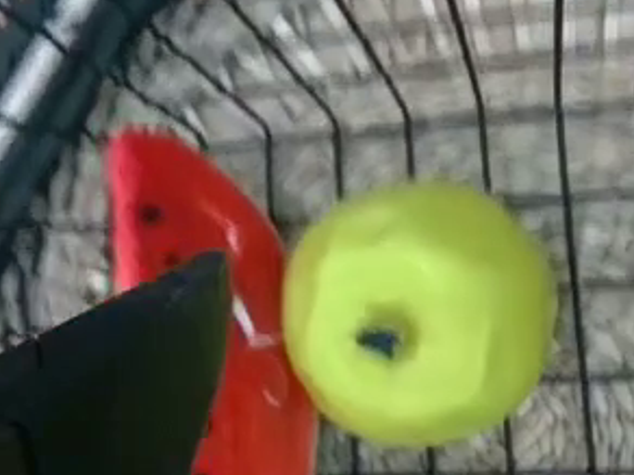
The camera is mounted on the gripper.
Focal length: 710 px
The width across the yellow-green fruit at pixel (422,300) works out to 0.070 m.
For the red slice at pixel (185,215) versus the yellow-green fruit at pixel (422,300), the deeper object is the red slice.
